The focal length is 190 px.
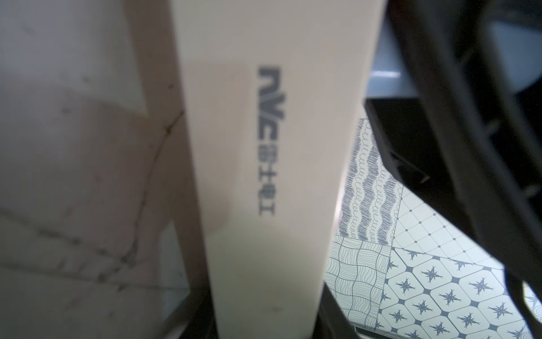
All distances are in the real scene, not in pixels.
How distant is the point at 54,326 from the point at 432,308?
87.1 cm

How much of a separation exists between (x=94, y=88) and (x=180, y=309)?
7.3 centimetres

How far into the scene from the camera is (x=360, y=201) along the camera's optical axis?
593mm

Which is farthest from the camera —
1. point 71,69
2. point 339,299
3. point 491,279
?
point 339,299

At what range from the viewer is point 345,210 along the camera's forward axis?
0.61 m

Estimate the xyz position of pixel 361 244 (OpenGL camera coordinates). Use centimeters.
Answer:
(30.8, -24.3, -61.9)

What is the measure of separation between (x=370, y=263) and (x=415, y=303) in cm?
17.1

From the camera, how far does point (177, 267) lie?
6.7cm

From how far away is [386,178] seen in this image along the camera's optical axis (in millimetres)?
556

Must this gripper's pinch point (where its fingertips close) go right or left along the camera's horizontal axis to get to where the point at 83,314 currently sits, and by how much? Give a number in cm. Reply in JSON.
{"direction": "left", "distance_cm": 4.0}

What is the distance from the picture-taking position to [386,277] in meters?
0.61

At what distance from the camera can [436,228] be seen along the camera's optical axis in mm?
538

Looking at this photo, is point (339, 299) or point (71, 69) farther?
point (339, 299)

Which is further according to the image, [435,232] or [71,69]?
[435,232]

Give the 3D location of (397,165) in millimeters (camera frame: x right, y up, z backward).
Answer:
(59, 0, -87)

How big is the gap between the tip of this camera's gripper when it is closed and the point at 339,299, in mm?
759

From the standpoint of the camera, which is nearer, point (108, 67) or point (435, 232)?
point (108, 67)

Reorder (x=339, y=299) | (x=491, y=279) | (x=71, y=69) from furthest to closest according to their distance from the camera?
(x=339, y=299) > (x=491, y=279) > (x=71, y=69)

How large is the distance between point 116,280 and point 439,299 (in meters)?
0.85

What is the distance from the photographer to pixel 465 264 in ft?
1.75

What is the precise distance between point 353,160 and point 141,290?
1.980 ft

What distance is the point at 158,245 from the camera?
58 mm

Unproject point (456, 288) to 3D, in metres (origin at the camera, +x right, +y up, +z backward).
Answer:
(0.553, -0.335, -0.552)

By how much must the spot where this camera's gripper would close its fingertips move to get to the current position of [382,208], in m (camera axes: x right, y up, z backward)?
(0.351, -0.074, -0.480)

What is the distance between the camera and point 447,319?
0.58 meters

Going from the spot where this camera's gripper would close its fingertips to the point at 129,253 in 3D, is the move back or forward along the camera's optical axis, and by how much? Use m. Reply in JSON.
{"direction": "back", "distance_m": 0.046}
